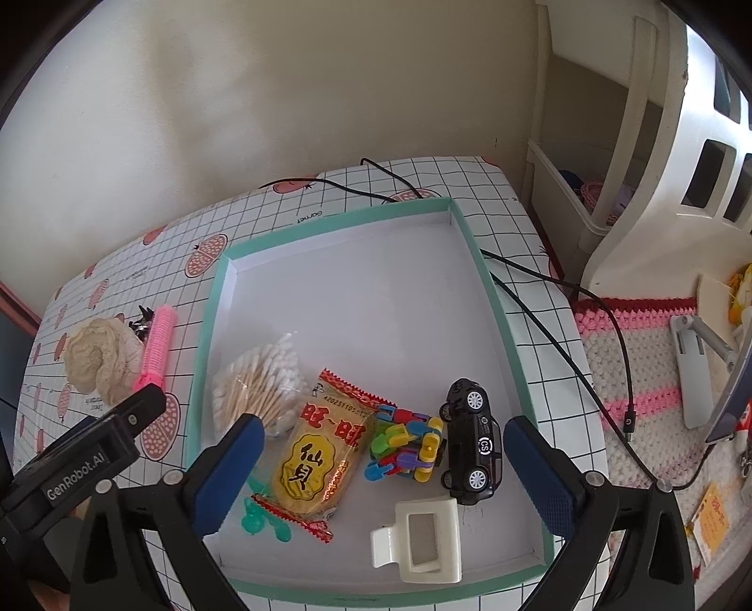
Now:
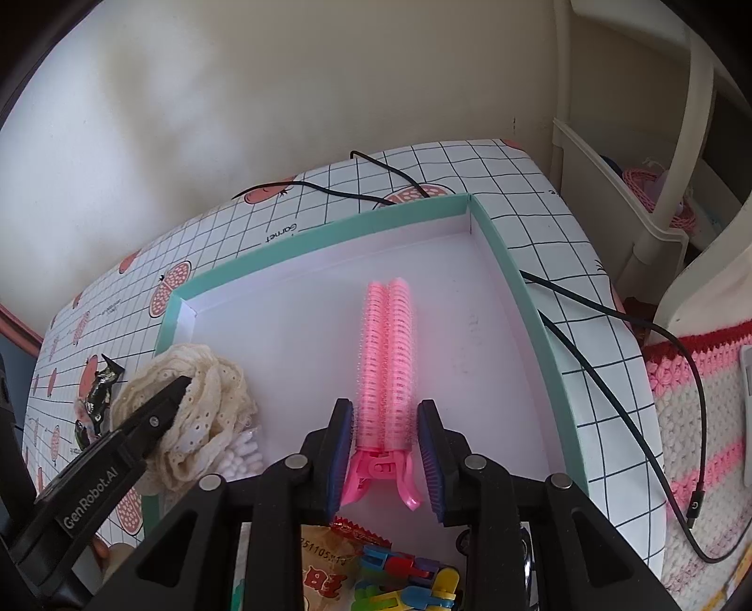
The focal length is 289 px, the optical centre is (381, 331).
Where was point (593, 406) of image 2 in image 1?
[531, 335]
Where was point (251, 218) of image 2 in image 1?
[281, 204]
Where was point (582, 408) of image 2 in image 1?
[522, 336]
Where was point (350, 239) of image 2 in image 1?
[368, 223]
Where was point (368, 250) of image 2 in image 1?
[379, 232]
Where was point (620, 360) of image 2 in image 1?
[552, 309]
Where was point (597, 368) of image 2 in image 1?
[534, 312]
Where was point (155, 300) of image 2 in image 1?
[191, 264]
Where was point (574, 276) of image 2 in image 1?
[521, 255]
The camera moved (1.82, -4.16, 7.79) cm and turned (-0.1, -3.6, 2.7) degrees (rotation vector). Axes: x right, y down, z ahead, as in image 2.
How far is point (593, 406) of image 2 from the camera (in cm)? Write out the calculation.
In image 1: (531, 335)
Lens distortion: too large to triangulate
Depth: about 11.4 cm
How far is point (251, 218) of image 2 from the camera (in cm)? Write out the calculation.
In image 1: (281, 204)
Lens distortion: too large to triangulate
Depth: about 25.8 cm
